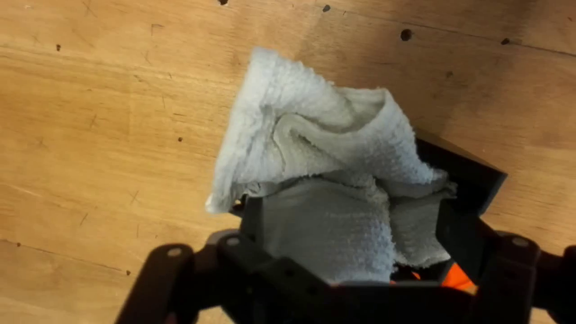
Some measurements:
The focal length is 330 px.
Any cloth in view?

Yes.

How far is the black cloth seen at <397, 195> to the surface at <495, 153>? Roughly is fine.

I can't find the black cloth in this picture.

